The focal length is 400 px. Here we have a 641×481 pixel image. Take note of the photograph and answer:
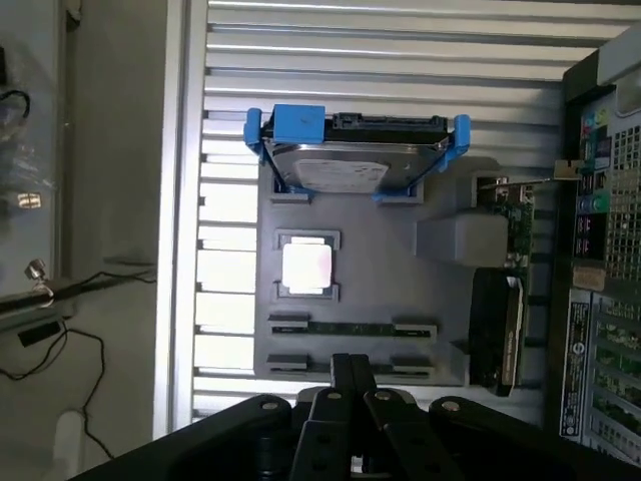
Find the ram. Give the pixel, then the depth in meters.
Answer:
(352,327), 0.355 meters

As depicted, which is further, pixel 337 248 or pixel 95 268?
pixel 95 268

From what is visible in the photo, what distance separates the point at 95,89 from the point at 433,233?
129.1cm

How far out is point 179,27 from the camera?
1.181ft

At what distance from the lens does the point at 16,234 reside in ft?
3.512

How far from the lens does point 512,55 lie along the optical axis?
0.358m

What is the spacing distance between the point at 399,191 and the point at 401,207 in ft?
0.089

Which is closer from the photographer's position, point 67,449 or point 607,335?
point 607,335

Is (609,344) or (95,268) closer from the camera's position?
(609,344)

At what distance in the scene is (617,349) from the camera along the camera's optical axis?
1.010 feet

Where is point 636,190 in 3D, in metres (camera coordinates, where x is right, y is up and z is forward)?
(0.224, 0.038, 0.276)

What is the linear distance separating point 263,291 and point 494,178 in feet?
0.708

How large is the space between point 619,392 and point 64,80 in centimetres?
140.8

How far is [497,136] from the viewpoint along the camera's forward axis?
0.359m

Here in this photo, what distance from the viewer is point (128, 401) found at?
3.974 feet

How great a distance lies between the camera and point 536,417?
359 mm

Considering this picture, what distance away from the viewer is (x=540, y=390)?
35.9 cm

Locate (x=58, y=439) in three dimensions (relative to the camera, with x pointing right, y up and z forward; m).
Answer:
(-0.810, -0.603, 1.208)
